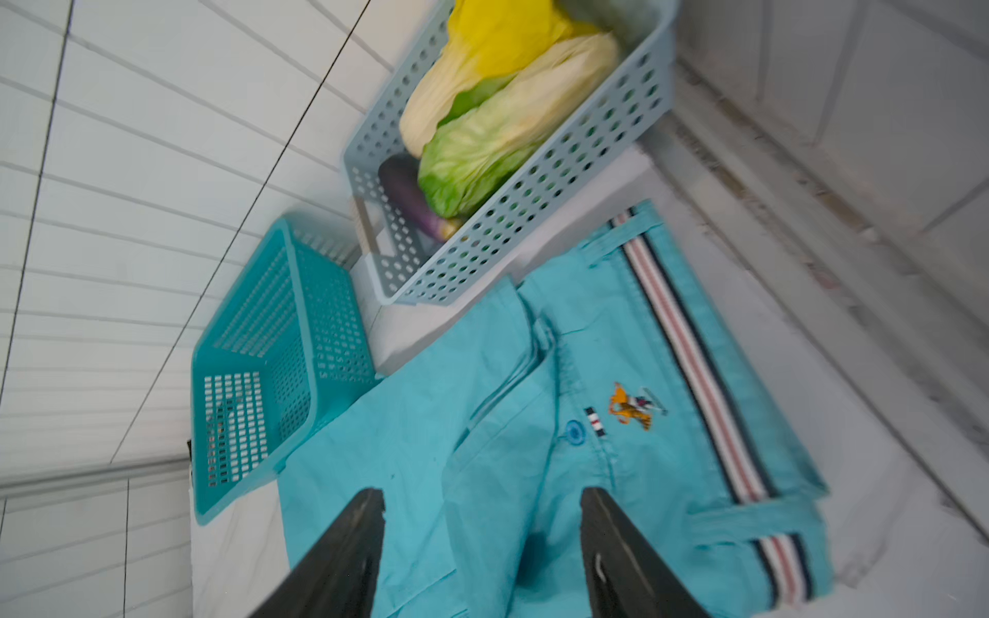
Q1. To keep the striped waistband at (690, 364) in the shot while discarding one half, left or right, which half goes?
A1. left

Q2. Is the striped waistband at (690, 364) neither right of the centre nor in the exact middle of the photo?
A2. no

Q3. To close up the packing gap between the gripper and the embroidered emblem at (633, 405), which direction should the embroidered emblem at (633, 405) be pushed, as seen from the camera, right or left?
A3. left

